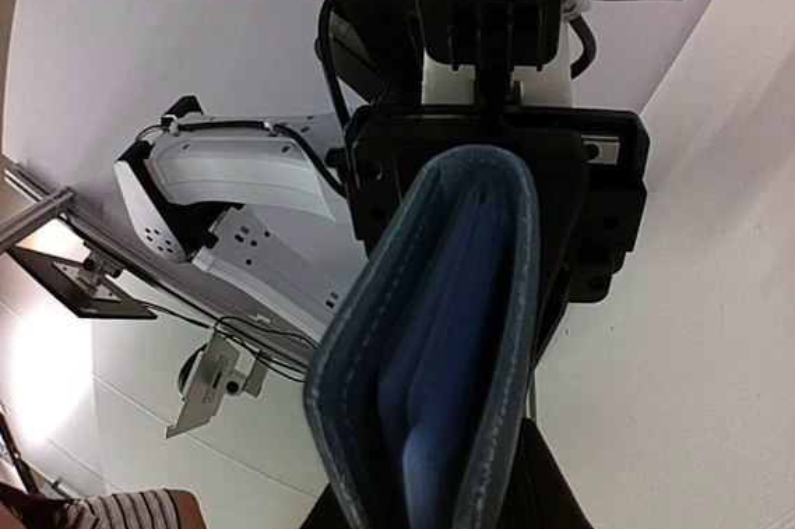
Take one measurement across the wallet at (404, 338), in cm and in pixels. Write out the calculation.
Physical span ≈ 2.4 cm
Edge pixels: (331, 325), (532, 361)
Apparent span = sqrt((532 - 331)^2 + (361 - 325)^2) = 204 px
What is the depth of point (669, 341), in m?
0.297
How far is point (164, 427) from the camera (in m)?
1.518
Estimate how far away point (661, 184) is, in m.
0.411
